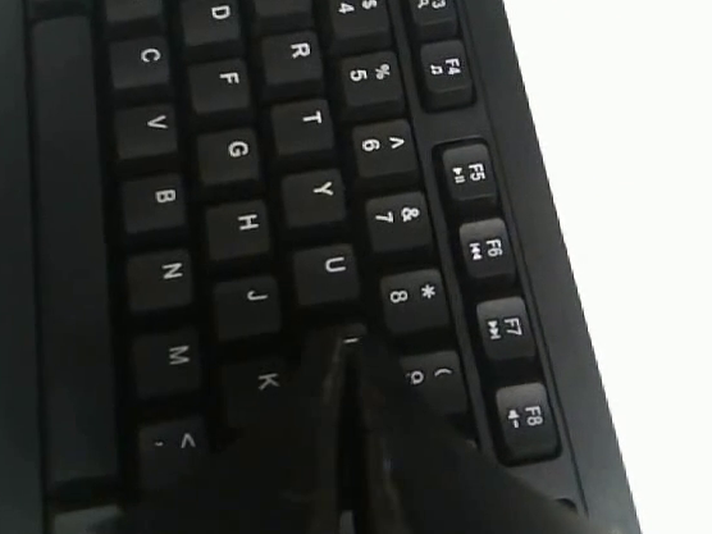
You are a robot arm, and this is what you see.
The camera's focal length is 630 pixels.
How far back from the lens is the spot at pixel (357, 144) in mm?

Roughly 153 millimeters.

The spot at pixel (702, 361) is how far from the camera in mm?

Roughly 168 millimeters.

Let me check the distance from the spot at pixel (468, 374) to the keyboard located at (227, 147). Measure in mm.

Roughly 79 millimeters.

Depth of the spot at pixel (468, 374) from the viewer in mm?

Roughly 145 millimeters.

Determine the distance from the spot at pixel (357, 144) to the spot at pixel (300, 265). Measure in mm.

Roughly 33 millimeters.

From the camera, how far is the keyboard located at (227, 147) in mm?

Roughly 153 millimeters.

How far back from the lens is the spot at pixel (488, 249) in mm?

Roughly 148 millimeters.

